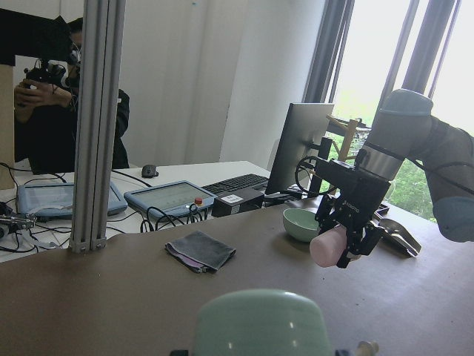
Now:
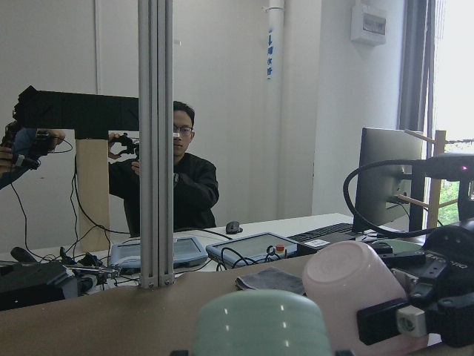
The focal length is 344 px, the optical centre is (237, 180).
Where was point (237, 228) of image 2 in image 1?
[153, 171]
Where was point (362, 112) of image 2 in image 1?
[280, 60]
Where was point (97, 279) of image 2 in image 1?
[9, 228]
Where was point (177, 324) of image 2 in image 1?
[117, 294]
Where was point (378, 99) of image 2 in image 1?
[297, 49]
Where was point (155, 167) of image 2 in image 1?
[94, 137]
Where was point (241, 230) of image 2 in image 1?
[157, 174]
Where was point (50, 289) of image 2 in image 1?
out of view
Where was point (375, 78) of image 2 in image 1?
[297, 28]
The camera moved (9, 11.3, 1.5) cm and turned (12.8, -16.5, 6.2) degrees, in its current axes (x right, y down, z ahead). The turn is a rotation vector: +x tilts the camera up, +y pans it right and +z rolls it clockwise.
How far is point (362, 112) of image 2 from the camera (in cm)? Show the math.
Match in image 1: (280, 60)
Lens distortion: small
With the camera's turn undone = (280, 60) rotated by (-12.8, 16.5, -6.2) degrees = (372, 127)
Disparity in y = 127 - 112 = 15 px
Pixels from centre = 127 - 180 = -53 px
Depth = (focal length * move down - pixels from centre * move ahead) / disparity = (344 * 11.3 - (-53) * 1.5) / 15 = (3887.2 - (-79.5)) / 15 = 3966.7 / 15 = 264.4 cm
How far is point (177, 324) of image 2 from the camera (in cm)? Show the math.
Match in image 1: (117, 294)
Lens distortion: small
With the camera's turn undone = (117, 294) rotated by (-12.8, 16.5, -6.2) degrees = (232, 387)
Disparity in y = 387 - 324 = 63 px
Pixels from centre = 387 - 180 = 207 px
Depth = (focal length * move down - pixels from centre * move ahead) / disparity = (344 * 11.3 - 207 * 1.5) / 63 = (3887.2 - 310.5) / 63 = 3576.7 / 63 = 56.8 cm
